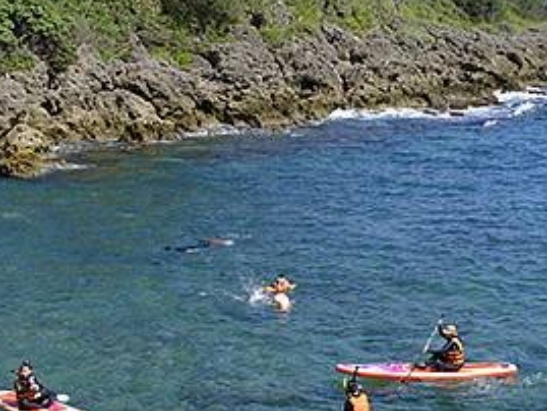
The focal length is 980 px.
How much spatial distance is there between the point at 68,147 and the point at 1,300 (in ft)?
94.0

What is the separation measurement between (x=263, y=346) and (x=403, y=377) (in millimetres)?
4810

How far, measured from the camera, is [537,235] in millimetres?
41255

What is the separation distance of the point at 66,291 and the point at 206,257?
6.34 m

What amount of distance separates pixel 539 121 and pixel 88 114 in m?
34.4

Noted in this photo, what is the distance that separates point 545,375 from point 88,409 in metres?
12.1

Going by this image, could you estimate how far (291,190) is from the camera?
51117 millimetres

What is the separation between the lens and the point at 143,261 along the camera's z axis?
39.0 metres

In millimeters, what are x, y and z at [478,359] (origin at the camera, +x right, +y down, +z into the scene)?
(5888, 4416, 27752)

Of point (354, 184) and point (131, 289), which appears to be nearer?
point (131, 289)

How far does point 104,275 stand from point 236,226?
8539 mm

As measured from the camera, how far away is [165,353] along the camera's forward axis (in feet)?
95.4

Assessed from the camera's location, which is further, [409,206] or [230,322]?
[409,206]

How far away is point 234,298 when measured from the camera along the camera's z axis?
34.0 m

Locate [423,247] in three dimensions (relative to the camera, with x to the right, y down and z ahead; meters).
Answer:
(6.18, 1.71, 40.09)

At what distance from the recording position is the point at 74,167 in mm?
55642

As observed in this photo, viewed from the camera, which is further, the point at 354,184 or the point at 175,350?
the point at 354,184

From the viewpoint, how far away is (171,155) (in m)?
59.9

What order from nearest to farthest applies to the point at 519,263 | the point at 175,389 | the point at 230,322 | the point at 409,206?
the point at 175,389
the point at 230,322
the point at 519,263
the point at 409,206

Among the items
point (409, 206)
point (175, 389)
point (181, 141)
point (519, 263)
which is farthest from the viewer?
point (181, 141)

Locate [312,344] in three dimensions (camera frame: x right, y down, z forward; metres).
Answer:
(1.16, 4.17, 29.41)

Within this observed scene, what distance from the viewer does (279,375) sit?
27286mm

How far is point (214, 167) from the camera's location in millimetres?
56586
